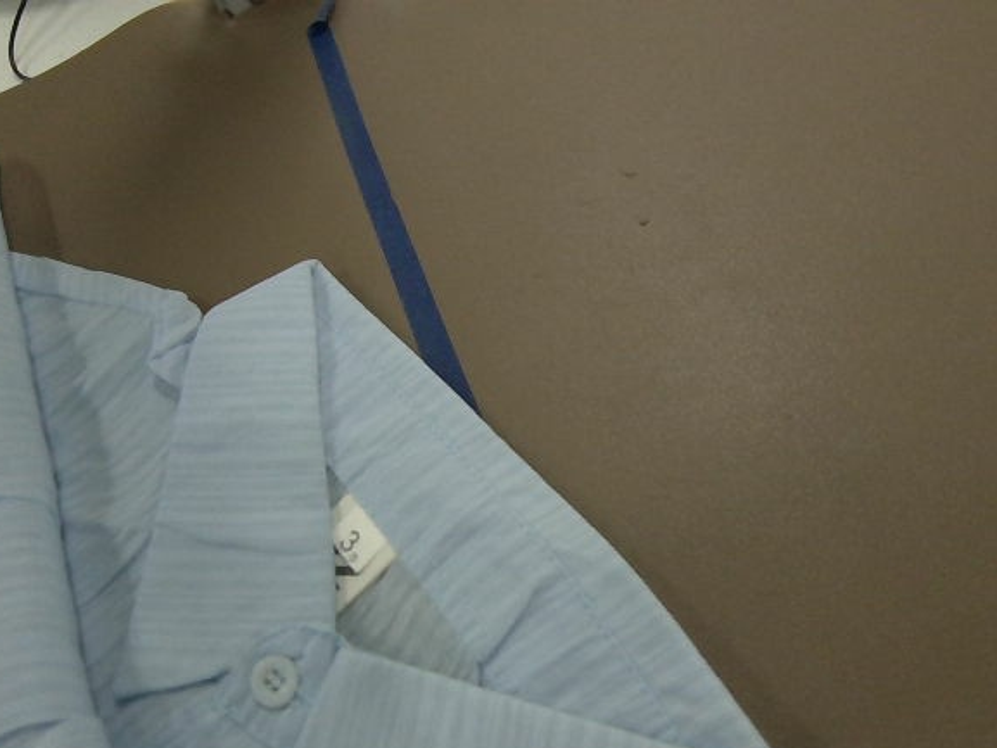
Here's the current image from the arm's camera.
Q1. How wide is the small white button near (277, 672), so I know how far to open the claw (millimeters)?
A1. about 12 millimetres

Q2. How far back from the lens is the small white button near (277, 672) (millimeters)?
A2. about 200 millimetres

